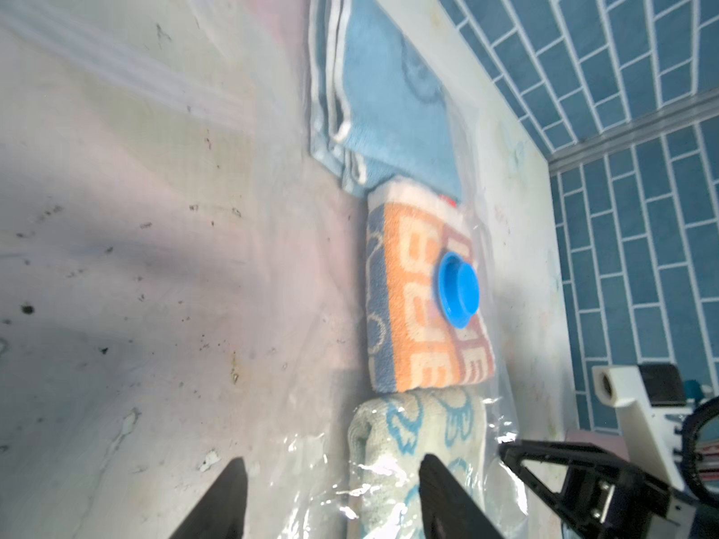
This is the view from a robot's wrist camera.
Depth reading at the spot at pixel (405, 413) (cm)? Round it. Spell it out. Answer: Eighteen centimetres
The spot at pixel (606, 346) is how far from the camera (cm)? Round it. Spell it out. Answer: Sixty-three centimetres
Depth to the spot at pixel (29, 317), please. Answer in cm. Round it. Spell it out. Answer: Nine centimetres
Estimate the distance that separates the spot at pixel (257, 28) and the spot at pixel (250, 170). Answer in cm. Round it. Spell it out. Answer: Eight centimetres
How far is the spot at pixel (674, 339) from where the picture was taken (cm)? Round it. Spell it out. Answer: Fifty-seven centimetres
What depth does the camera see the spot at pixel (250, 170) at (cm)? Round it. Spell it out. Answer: Sixteen centimetres
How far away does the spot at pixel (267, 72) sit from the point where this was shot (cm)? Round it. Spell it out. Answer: Eighteen centimetres
